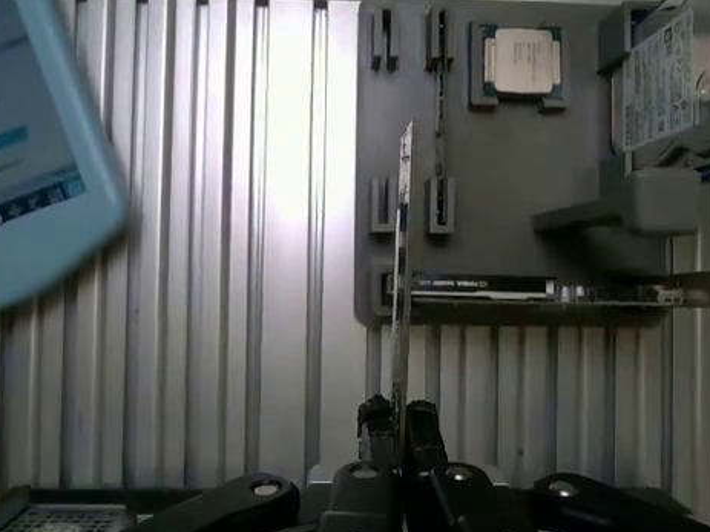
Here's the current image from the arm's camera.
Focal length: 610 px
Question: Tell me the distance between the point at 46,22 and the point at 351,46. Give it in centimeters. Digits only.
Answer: 18.6

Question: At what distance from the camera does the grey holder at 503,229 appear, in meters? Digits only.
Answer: 0.393

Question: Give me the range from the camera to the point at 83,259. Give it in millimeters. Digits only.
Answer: 357

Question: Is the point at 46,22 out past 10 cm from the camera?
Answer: Yes.

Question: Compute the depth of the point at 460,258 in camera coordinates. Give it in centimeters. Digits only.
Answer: 39.0

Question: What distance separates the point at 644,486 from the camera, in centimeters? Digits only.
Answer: 40.3

